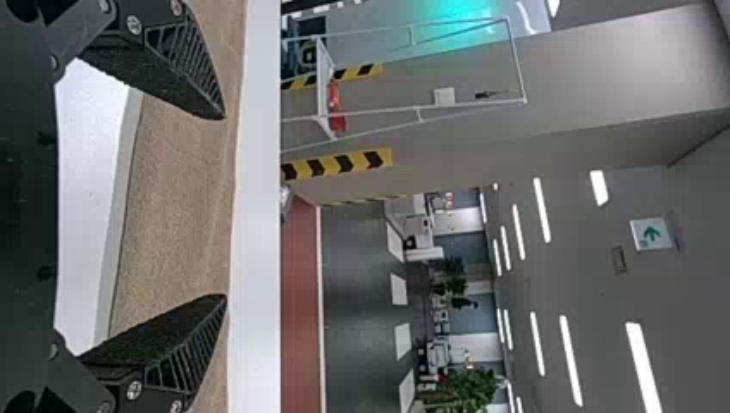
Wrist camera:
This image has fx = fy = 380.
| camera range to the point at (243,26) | 0.6 m. |
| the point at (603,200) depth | 3.8 m. |
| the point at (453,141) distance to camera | 2.2 m. |
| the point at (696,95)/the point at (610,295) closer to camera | The point at (696,95). |
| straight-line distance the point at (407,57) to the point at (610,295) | 3.4 m. |
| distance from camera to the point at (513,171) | 2.6 m. |
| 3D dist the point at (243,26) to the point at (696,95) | 2.4 m. |
